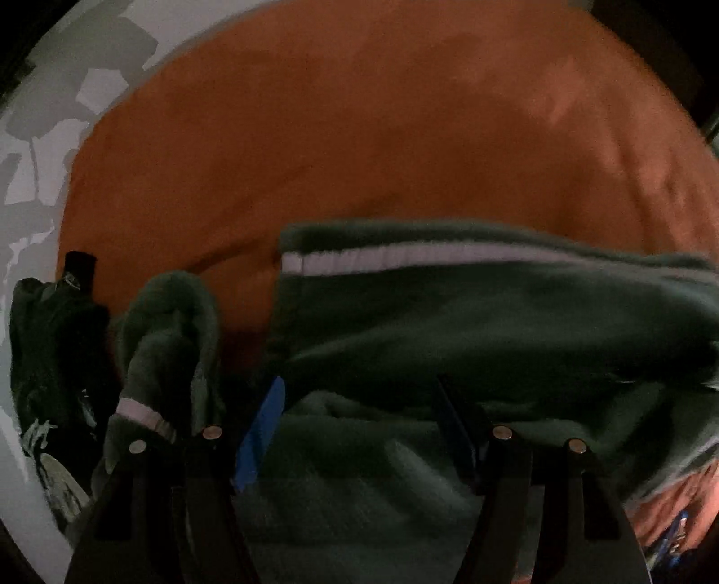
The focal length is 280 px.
how far away is the orange bed at pixel (x=360, y=135) from the camera in this shot
Report lengths in inches. Answer in a sentence. Answer: The camera is 8.5 inches from the orange bed at pixel (x=360, y=135).
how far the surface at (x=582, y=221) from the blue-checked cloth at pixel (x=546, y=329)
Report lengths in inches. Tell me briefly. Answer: I can't see the blue-checked cloth here.
Please tell me whether the surface at (x=143, y=198) or the surface at (x=298, y=139) is farther from the camera. Tell me briefly. Answer: The farther one is the surface at (x=143, y=198).
Locate a dark green fleece garment and estimate the distance from the camera (inches). Answer: (x=472, y=324), 6.3 inches
